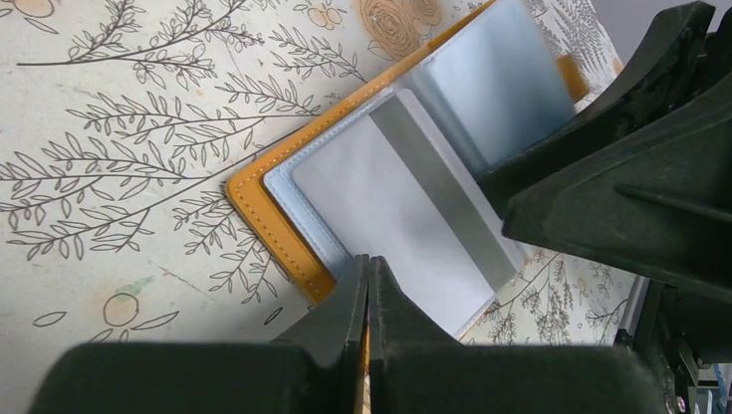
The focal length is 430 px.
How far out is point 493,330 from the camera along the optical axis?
0.654 feet

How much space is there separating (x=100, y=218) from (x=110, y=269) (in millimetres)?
14

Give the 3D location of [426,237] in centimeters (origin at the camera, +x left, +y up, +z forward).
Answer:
(-2.3, -1.1, 15.9)

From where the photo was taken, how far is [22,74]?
11.3cm

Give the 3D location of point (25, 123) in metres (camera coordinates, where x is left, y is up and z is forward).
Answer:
(0.086, 0.021, 0.110)

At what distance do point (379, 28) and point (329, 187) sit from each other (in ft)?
0.352

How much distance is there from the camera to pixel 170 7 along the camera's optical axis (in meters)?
0.145

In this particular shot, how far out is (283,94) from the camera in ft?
0.539

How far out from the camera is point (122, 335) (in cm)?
10.9

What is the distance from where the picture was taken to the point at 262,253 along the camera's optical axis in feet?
0.458

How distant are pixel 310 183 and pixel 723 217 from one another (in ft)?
0.421

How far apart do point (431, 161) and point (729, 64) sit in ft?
0.384

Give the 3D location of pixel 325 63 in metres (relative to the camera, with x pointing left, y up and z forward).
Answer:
(0.017, 0.061, 0.183)

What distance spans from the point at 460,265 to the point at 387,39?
0.122 m

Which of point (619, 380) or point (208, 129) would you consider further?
point (208, 129)

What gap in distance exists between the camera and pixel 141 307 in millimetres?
114

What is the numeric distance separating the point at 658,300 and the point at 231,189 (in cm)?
32.0

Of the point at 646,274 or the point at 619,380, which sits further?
the point at 646,274

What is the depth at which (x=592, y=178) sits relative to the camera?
0.418 feet

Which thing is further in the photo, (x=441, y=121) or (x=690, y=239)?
(x=441, y=121)

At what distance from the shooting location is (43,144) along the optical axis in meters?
0.111

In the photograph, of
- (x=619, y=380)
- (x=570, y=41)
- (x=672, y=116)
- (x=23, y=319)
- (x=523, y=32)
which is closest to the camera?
(x=619, y=380)

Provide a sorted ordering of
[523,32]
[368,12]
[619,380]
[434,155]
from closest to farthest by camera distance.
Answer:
[619,380]
[434,155]
[523,32]
[368,12]
